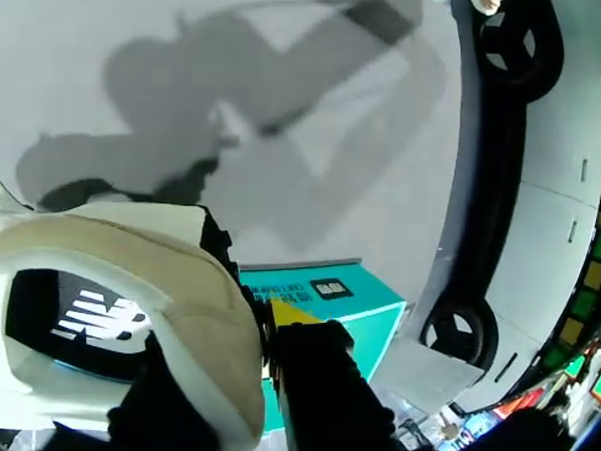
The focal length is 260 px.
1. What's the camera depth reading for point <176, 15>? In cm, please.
23.5 cm
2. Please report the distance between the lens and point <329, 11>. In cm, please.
31.9 cm
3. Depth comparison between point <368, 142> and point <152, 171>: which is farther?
point <368, 142>
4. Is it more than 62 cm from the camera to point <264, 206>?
no
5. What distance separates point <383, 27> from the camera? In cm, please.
36.7 cm
